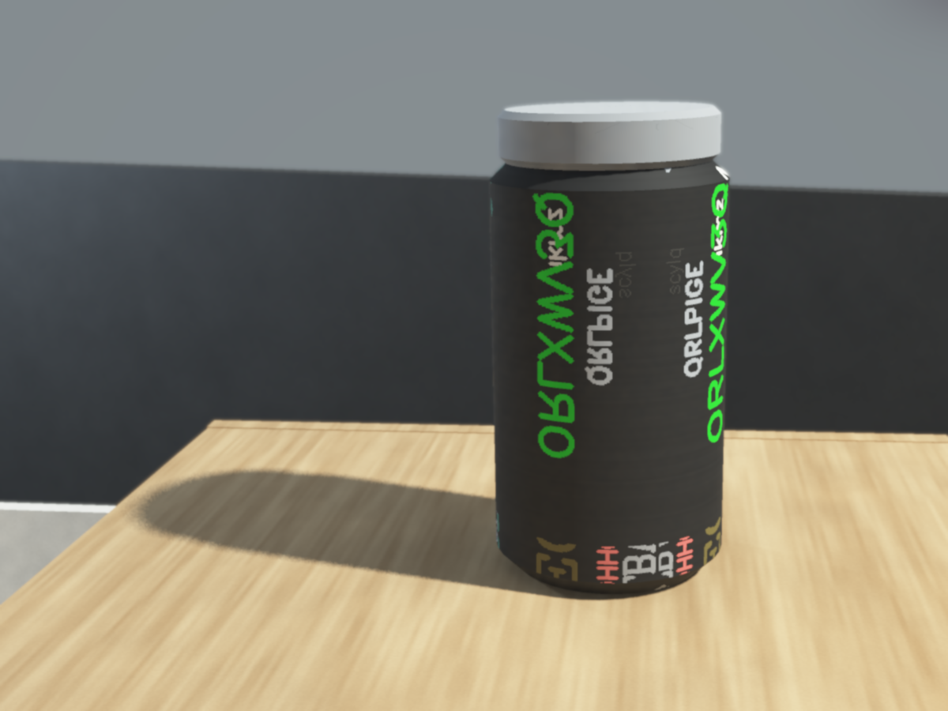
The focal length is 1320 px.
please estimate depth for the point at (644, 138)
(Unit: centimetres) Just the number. 34.9
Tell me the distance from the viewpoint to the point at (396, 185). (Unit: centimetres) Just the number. 95.9
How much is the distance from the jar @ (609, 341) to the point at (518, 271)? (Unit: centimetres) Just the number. 3.2
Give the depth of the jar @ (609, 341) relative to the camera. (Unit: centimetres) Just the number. 35.9
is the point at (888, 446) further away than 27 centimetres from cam yes
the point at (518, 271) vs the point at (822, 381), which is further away point at (822, 381)
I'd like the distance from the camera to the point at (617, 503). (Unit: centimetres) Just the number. 37.0
